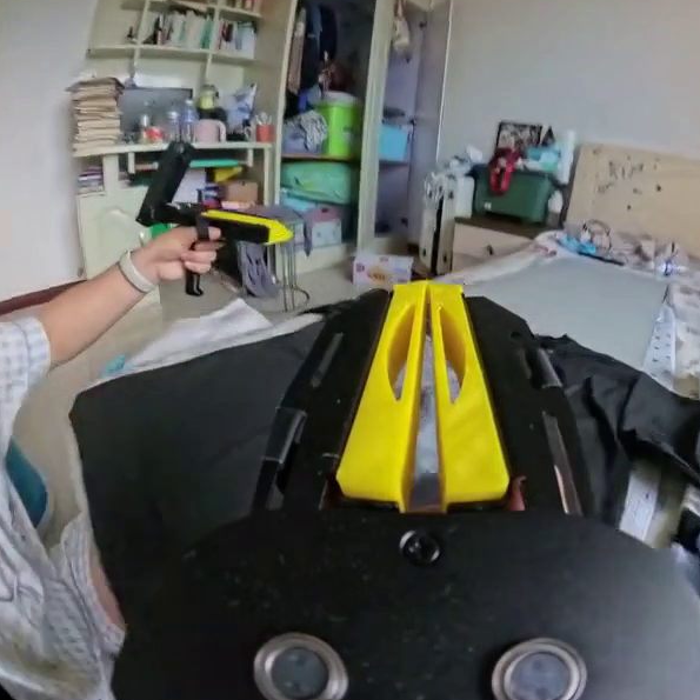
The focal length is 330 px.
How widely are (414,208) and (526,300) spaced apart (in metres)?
2.443

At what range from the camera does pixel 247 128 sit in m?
2.035

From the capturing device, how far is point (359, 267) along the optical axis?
2392 millimetres

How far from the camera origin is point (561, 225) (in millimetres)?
1862

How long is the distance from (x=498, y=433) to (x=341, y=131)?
2.807 m

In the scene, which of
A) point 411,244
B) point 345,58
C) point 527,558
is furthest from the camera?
point 411,244

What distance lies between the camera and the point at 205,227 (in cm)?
41.7

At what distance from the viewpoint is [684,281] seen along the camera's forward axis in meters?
0.978

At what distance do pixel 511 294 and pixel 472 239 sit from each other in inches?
51.38

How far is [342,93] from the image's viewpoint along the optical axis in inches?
83.64

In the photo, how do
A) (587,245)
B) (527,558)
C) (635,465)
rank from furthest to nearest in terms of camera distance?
(587,245) → (635,465) → (527,558)

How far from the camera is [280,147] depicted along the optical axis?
212.3cm

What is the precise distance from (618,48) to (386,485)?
9.145 feet

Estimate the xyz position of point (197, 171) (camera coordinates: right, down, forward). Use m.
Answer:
(-1.155, -1.201, 2.075)

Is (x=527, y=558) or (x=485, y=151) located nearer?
(x=527, y=558)

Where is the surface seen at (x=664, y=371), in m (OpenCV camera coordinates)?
(0.598, 0.069, 0.456)

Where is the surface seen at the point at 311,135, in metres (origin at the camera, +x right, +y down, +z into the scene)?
(-0.362, -1.572, 2.187)

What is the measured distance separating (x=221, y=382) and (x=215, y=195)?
7.462 feet

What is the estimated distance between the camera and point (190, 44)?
163.9 cm

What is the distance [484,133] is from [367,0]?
1557 mm

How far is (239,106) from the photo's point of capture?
206.0 centimetres

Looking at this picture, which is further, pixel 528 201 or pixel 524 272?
pixel 528 201

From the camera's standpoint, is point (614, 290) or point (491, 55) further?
point (491, 55)
